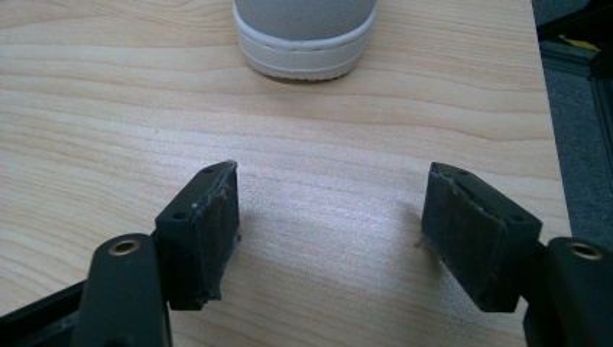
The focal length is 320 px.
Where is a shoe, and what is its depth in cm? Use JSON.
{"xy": [302, 36], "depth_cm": 11.6}
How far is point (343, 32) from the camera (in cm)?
11.9
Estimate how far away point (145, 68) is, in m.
0.142
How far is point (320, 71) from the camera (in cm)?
13.0
